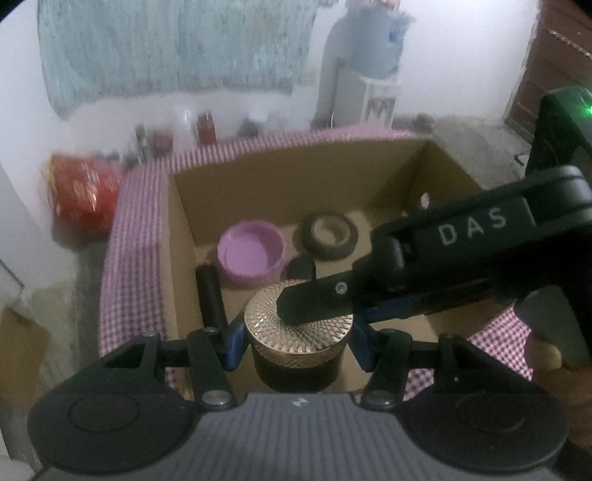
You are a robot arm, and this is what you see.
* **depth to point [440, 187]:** 0.313 meters.
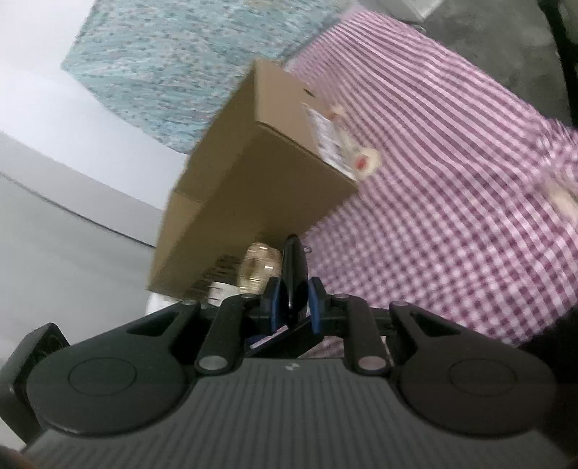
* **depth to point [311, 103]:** 0.300 meters.
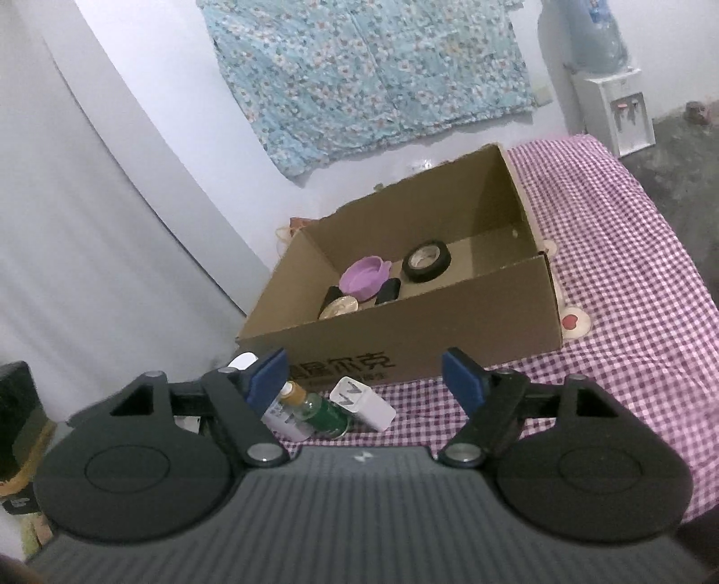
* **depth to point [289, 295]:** 0.440 meters.
